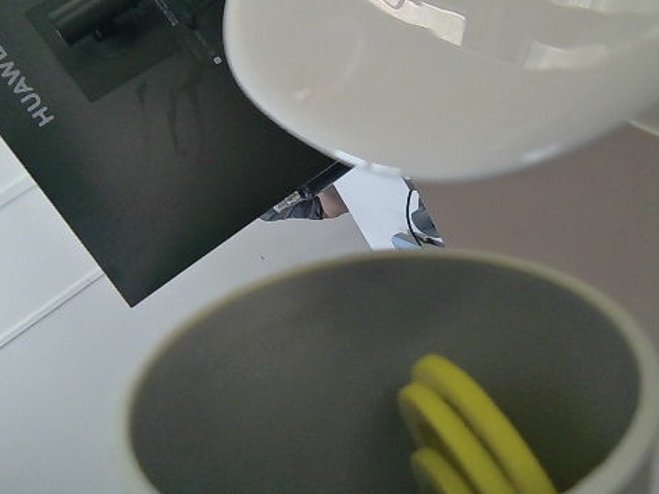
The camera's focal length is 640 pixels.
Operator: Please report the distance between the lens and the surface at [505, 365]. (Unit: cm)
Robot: 13.4
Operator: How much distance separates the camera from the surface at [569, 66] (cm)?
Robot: 8.6
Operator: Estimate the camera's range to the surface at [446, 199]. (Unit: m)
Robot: 0.722
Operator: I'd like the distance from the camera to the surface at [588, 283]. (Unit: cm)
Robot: 57.1
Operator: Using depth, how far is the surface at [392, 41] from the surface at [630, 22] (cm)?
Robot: 3.7
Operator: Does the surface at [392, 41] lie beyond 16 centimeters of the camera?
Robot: no
